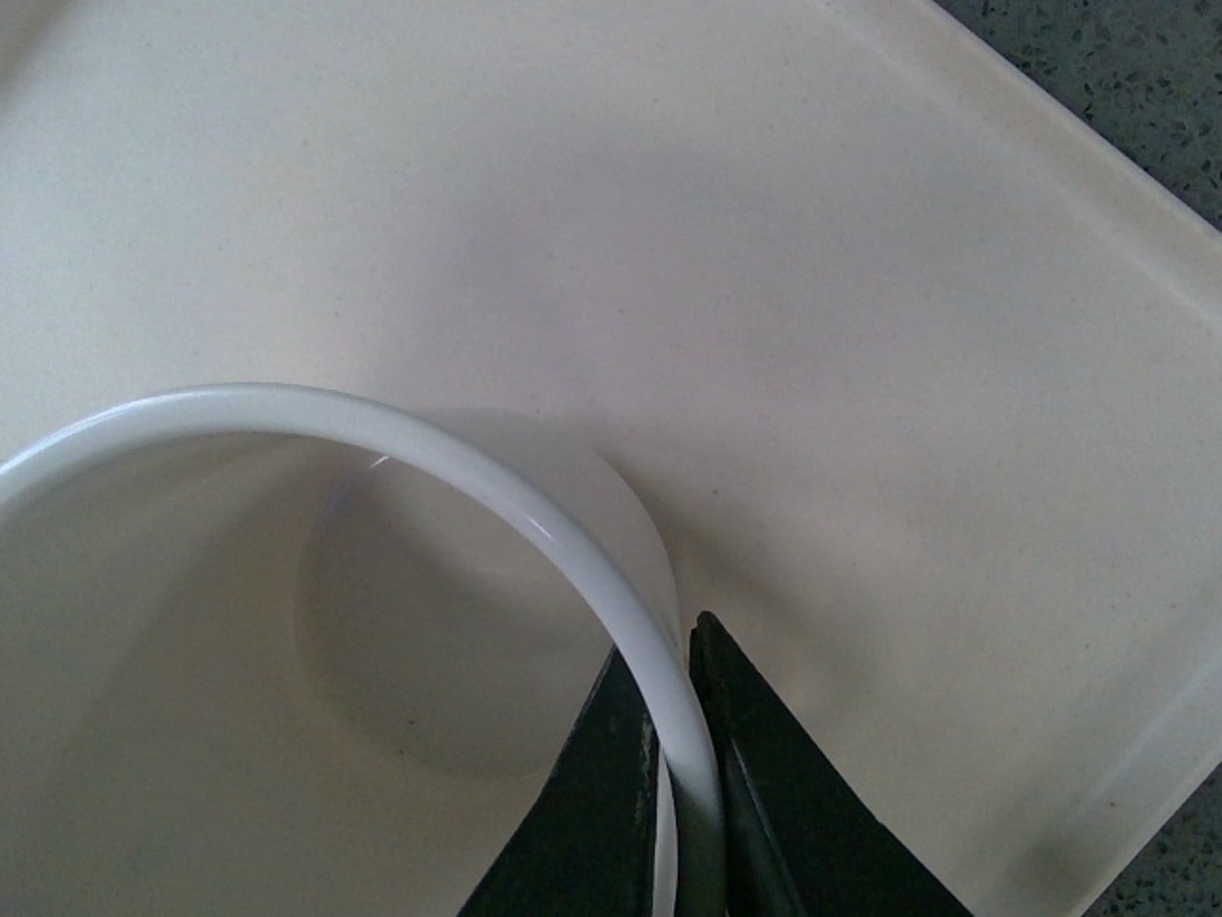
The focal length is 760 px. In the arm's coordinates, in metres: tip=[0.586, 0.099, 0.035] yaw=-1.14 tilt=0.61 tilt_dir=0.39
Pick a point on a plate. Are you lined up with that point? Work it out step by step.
Plate: pixel (884, 329)
Spot straight below the gripper: (637, 598)
Offset right in the picture ≈ 0.053 m
Offset up in the picture ≈ 0.058 m
Picture right, in the arm's axes = (cos(yaw), sin(yaw)) = (cos(-1.14), sin(-1.14)) = (0.418, -0.909)
Picture up, in the arm's axes = (-sin(yaw), cos(yaw)) = (0.909, 0.418)
Move = offset right × picture right + offset up × picture up = 0.053 × (0.418, -0.909) + 0.058 × (0.909, 0.418) = (0.075, -0.024) m
Target = tip + move = (0.586, 0.099) + (0.075, -0.024) = (0.661, 0.075) m
Length of the move = √(0.075² + (-0.024)²) = 0.079 m
Lined up (within 0.02 m)? 0.079 ≥ 0.02, so no
